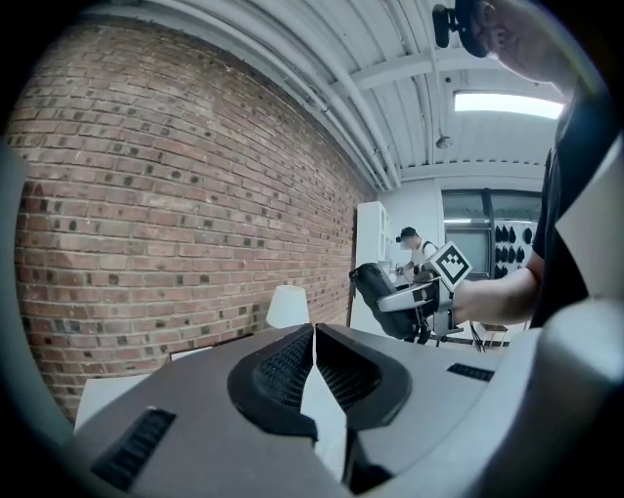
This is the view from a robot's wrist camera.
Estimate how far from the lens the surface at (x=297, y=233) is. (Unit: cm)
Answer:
100.0 centimeters
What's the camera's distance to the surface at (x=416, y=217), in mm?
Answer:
2192 millimeters
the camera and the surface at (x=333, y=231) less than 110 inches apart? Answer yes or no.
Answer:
yes
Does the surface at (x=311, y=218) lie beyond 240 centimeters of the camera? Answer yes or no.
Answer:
no
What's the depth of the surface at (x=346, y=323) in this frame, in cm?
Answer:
164.7 centimeters
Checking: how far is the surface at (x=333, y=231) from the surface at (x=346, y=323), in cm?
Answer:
112.3 centimeters
